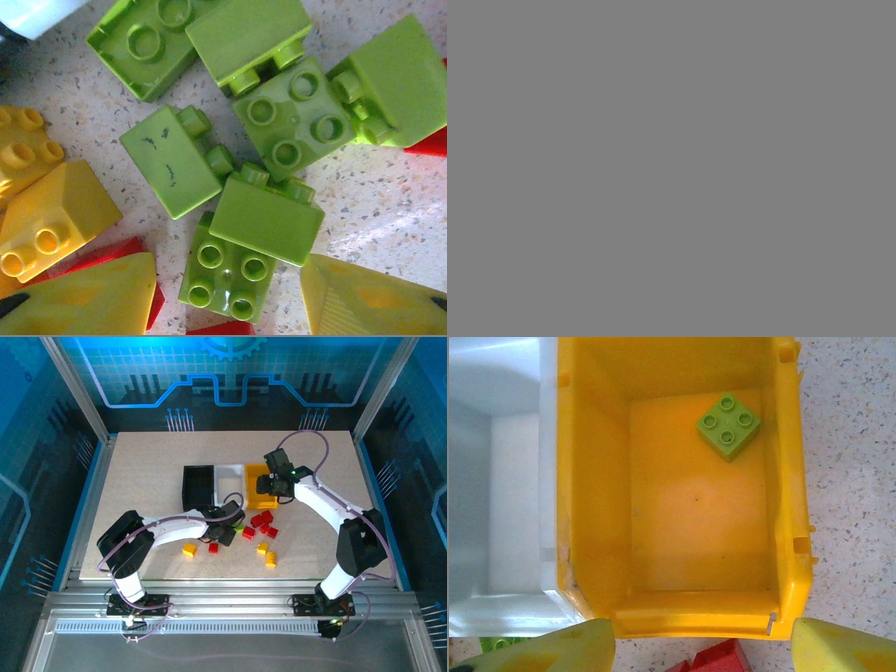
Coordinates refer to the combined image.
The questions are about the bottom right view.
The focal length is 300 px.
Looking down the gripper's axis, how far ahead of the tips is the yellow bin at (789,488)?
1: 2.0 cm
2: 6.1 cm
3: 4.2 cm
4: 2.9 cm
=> 2: 6.1 cm
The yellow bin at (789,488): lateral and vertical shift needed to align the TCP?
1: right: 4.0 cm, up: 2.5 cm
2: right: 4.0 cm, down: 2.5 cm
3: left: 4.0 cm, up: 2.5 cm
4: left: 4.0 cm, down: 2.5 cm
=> 1: right: 4.0 cm, up: 2.5 cm
